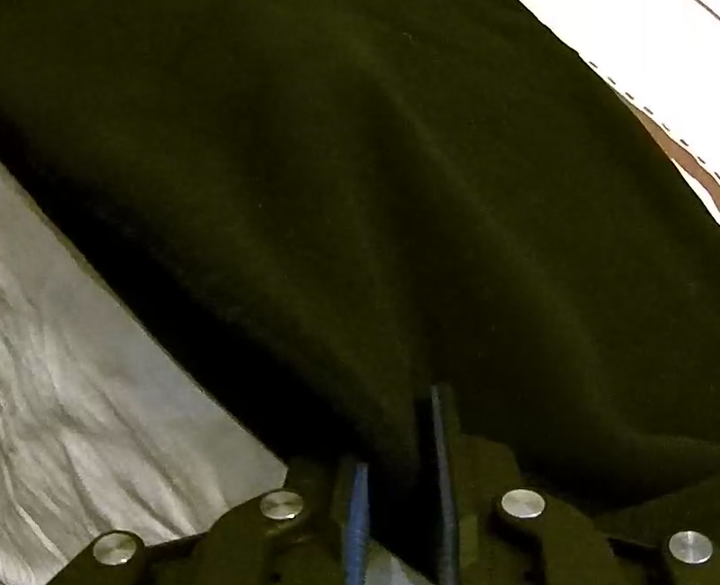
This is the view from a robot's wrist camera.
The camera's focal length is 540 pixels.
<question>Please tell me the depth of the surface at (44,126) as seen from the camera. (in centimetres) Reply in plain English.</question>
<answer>From the viewpoint of this photo, the surface at (44,126) is 12.8cm away.</answer>
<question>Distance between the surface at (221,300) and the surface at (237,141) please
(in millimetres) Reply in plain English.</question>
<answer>In the real scene, the surface at (221,300) and the surface at (237,141) are separated by 51mm, point to point.</answer>
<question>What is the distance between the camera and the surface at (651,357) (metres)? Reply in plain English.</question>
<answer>The surface at (651,357) sits 0.149m from the camera.</answer>
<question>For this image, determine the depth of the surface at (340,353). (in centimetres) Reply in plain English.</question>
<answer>The z-distance from the camera to the surface at (340,353) is 10.5cm.</answer>
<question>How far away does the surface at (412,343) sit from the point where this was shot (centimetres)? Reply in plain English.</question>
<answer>From the viewpoint of this photo, the surface at (412,343) is 13.1cm away.</answer>
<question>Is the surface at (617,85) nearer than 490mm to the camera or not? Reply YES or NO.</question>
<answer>YES</answer>
